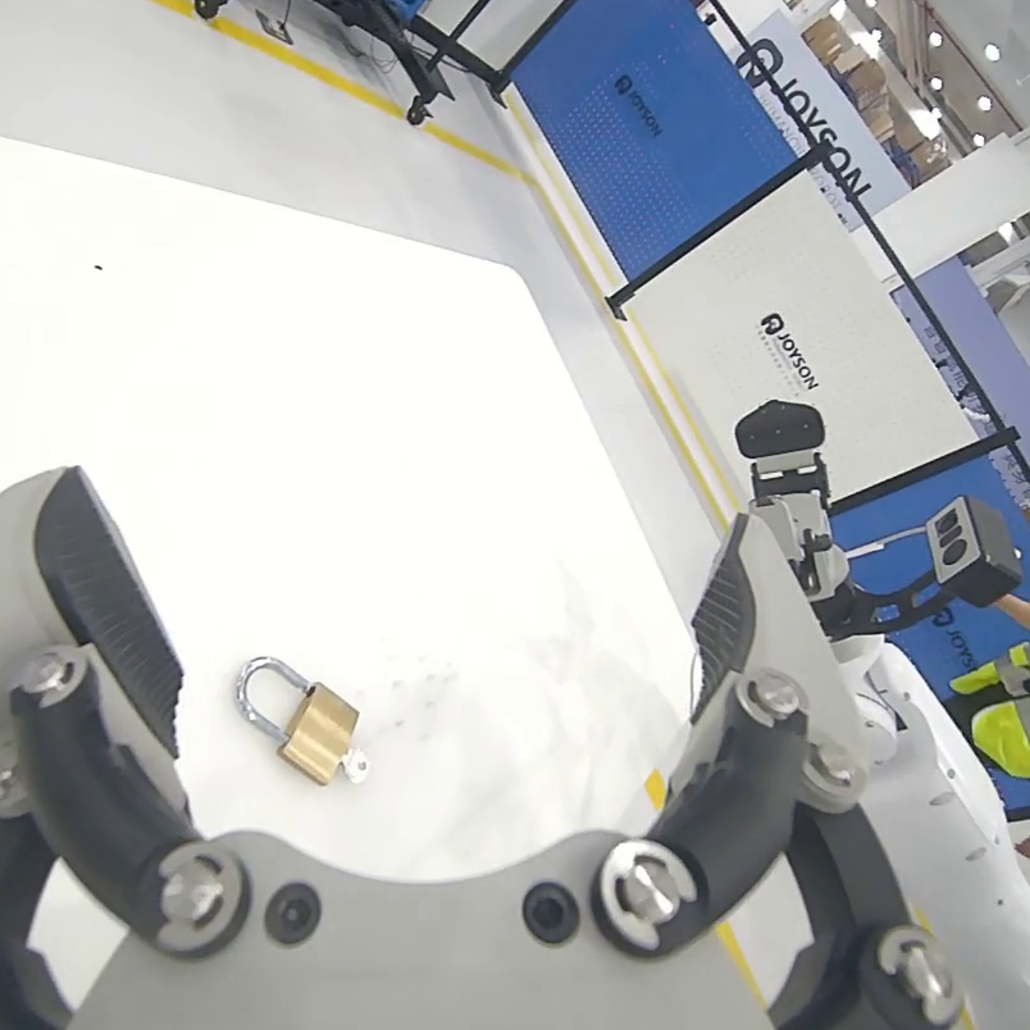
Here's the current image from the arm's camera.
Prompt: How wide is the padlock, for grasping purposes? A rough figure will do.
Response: About 4 cm

